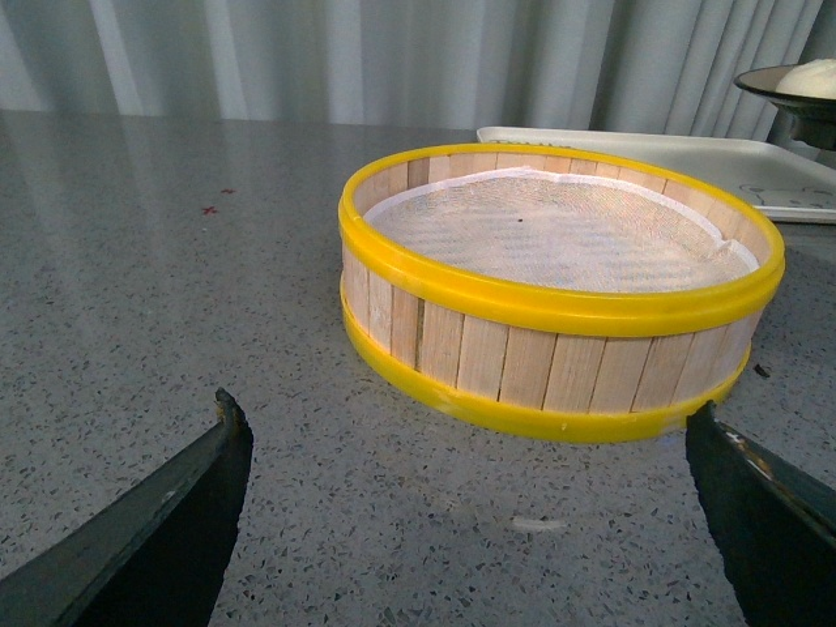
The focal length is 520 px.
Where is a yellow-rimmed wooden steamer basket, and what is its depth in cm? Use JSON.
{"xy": [515, 358], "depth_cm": 19.4}
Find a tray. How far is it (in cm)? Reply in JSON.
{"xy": [790, 188], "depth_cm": 54.9}
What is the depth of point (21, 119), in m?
0.660
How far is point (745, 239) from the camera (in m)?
0.270
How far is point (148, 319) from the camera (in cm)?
27.3
